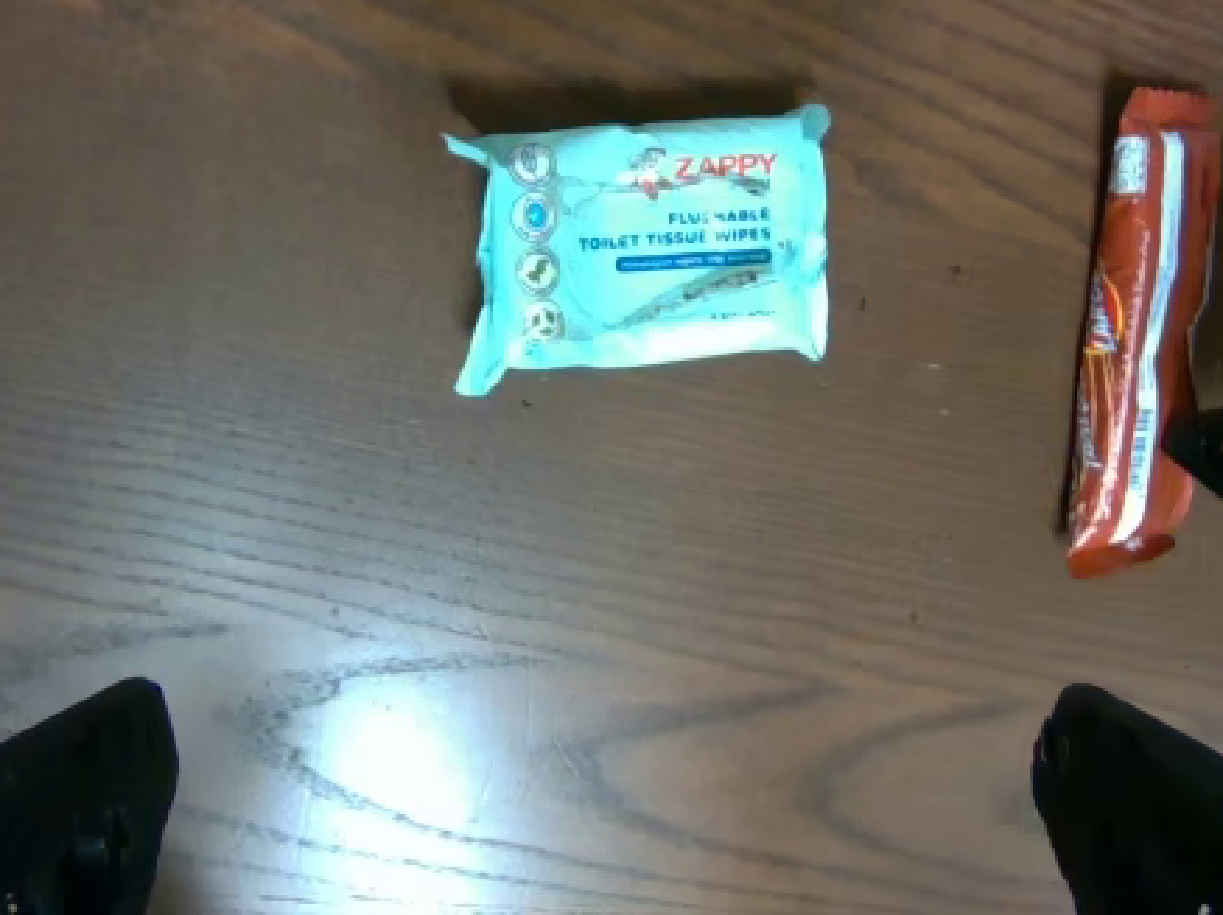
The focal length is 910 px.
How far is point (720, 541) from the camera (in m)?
0.331
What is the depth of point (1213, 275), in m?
0.356
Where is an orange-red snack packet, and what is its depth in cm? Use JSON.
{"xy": [1148, 275], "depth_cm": 33.5}
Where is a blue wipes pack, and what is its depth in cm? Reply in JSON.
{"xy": [653, 256], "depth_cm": 27.5}
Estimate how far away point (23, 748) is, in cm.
7.8
